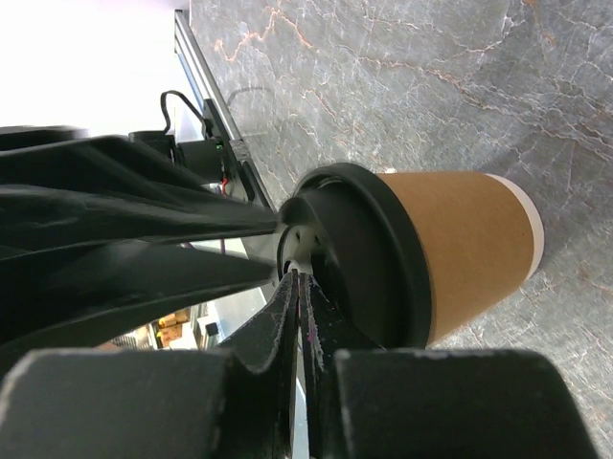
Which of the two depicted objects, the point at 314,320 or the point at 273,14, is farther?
the point at 273,14

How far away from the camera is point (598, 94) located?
13.8 cm

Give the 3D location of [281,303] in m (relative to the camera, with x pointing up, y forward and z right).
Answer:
(-0.021, 0.110, -0.007)

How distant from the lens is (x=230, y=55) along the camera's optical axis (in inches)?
18.17

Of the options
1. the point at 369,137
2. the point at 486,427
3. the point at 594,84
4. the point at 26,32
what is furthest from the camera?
the point at 26,32

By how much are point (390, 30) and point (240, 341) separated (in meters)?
0.210

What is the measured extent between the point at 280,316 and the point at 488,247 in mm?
85

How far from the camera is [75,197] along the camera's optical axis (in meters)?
0.111

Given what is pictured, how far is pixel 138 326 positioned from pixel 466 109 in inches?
7.02

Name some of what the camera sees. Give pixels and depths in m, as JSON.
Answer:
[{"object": "round black plastic lid", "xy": [378, 252], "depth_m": 0.117}]

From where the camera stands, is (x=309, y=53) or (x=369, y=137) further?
(x=309, y=53)

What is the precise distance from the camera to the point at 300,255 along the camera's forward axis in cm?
15.3

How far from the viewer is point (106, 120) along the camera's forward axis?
0.770 m

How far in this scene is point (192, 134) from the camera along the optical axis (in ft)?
2.265

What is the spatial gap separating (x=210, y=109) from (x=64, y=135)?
43.1 centimetres

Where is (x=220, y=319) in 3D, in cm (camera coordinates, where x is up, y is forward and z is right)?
(-19.2, 80.3, -18.0)

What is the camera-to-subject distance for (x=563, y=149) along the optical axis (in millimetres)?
152

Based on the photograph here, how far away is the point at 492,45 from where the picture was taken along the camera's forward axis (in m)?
0.169
